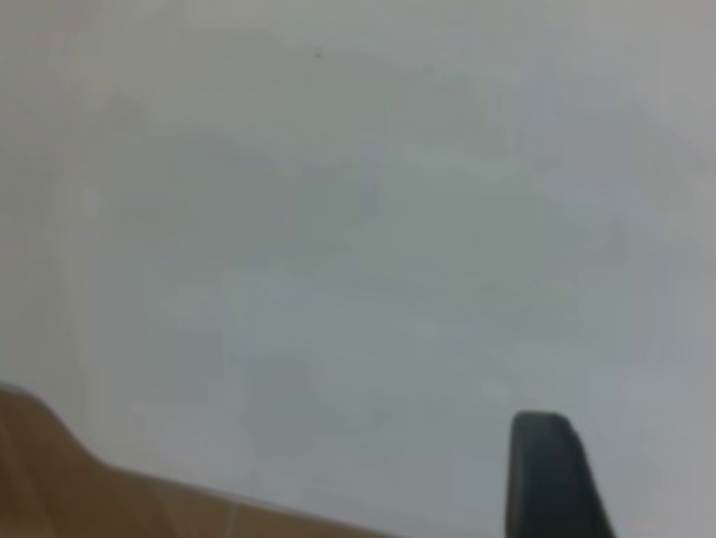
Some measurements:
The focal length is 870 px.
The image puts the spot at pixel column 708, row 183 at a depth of 487 mm.
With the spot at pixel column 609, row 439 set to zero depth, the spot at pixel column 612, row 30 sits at 92 mm.
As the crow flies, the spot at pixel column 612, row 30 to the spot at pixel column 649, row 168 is 93 mm.
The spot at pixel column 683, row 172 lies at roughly 489 mm from the camera.
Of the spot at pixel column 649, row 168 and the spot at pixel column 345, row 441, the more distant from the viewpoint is the spot at pixel column 649, row 168.
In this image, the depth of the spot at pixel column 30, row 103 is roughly 487 mm.
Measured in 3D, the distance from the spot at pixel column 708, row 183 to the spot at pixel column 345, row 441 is 248 mm.
